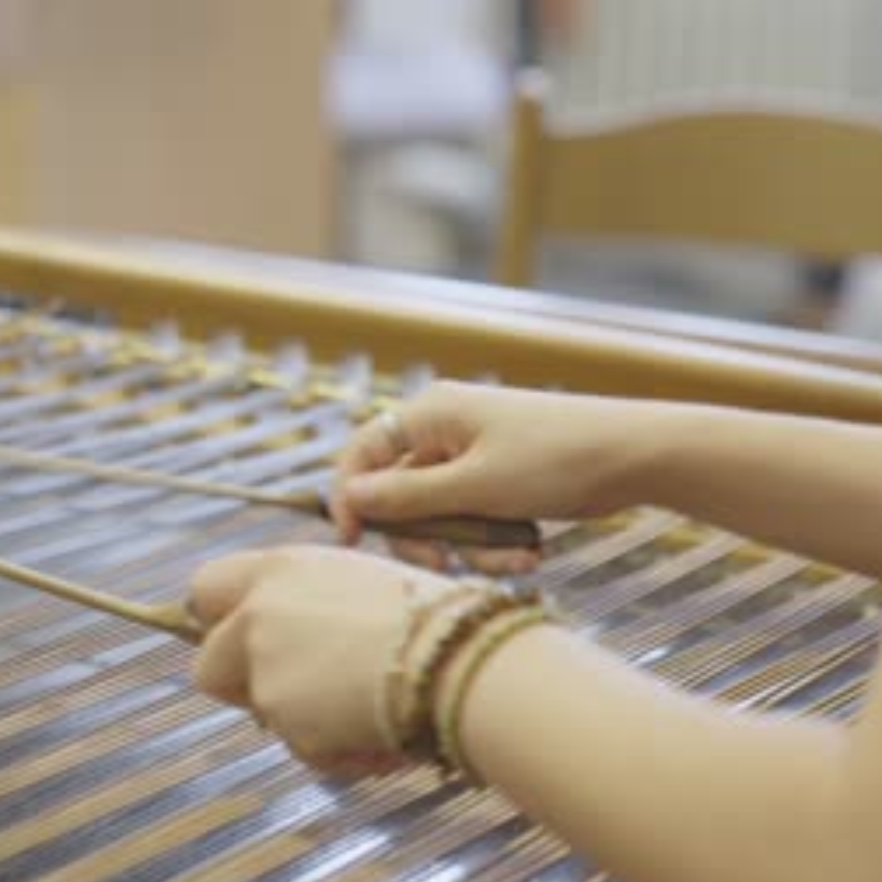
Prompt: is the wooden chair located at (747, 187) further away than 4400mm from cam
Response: Nope.

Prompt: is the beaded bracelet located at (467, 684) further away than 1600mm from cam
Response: Nope.

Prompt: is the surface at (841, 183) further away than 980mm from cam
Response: Yep.

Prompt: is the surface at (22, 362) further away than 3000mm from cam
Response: Nope.

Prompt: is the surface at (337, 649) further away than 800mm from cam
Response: Yep.

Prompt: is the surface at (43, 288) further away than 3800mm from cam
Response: Nope.

